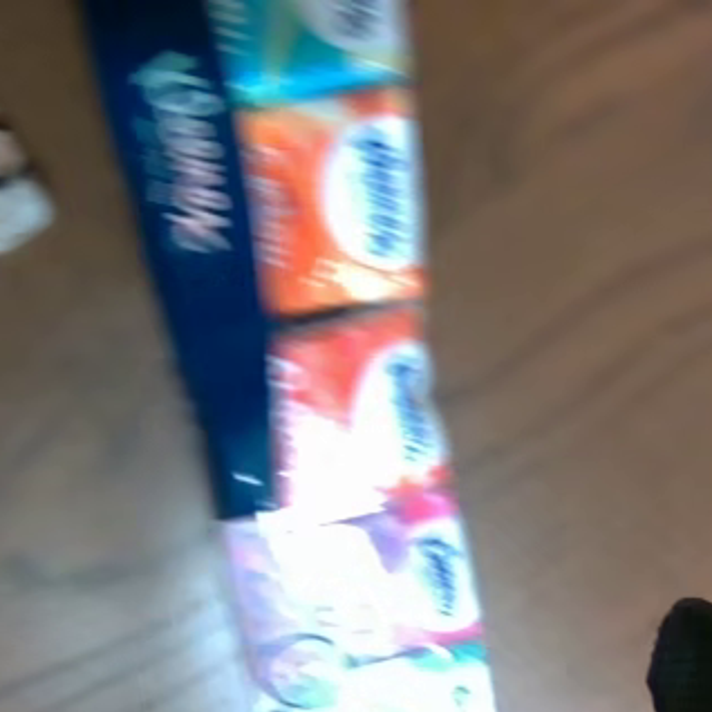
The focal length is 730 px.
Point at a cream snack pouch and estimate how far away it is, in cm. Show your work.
Location: (307, 48)
Edges: (220, 52), (406, 52)
Size in pixels = 406 − 220 = 186 px
True size ≈ 4.4 cm
Depth = focal length × true size / size in pixels = 730 × 4.4 / 186 = 17.3 cm
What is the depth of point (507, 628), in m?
0.284
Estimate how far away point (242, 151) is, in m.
0.172
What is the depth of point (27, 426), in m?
0.242
